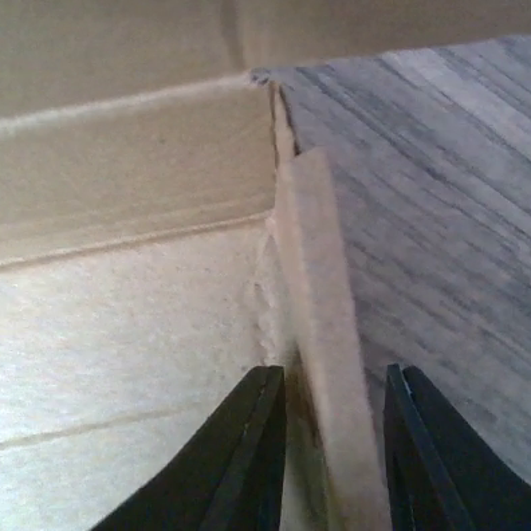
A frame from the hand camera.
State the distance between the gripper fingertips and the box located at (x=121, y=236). 53 millimeters.
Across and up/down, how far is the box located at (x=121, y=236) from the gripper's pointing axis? Left by 44 millimeters / up by 21 millimeters.
